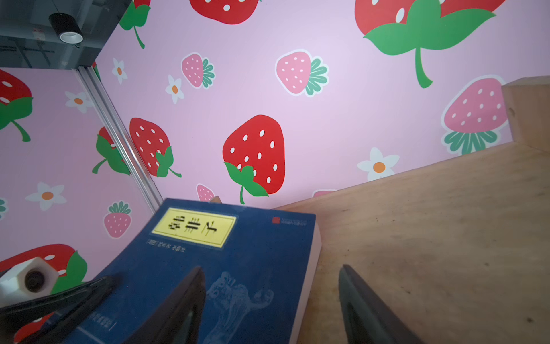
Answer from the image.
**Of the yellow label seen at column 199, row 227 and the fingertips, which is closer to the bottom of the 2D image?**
The fingertips

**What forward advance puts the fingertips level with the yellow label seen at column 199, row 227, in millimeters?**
About 86 millimeters

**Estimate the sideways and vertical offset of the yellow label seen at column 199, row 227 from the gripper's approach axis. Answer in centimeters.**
Left 7.0 centimeters, down 4.8 centimeters

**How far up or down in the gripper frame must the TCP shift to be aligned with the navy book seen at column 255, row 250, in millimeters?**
Down 43 millimeters

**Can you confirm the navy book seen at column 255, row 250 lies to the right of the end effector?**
No

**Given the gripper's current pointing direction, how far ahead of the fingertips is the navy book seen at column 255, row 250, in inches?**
About 2.1 inches

